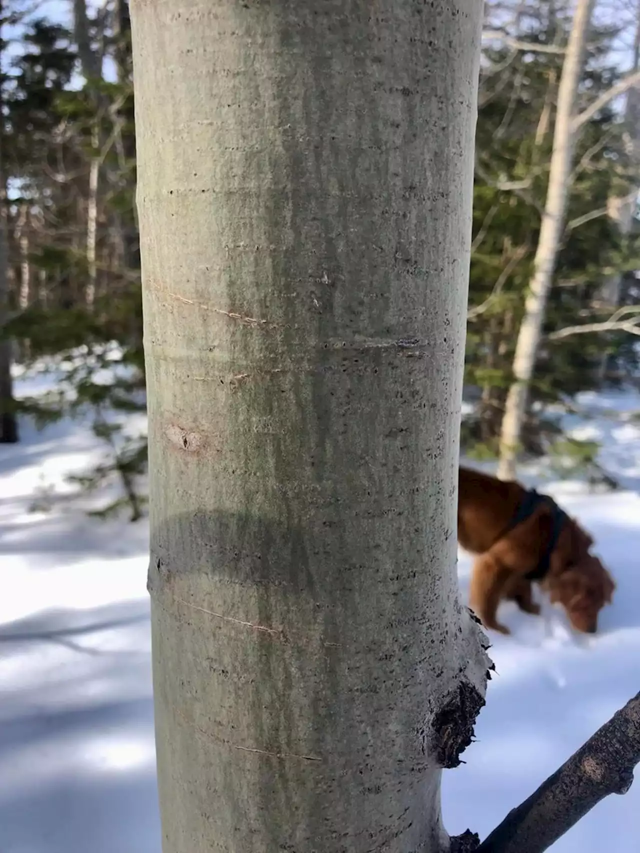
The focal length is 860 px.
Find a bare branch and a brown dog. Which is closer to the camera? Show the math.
Bare branch: pixel (521, 44), depth ≈ 344.2 cm
Brown dog: pixel (527, 553), depth ≈ 307.5 cm
Comparison: 307.5 < 344.2
Closer: brown dog
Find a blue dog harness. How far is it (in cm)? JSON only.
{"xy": [555, 527], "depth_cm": 306.5}
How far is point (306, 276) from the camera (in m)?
1.15
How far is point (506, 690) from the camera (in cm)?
275.1
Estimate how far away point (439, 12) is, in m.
1.16
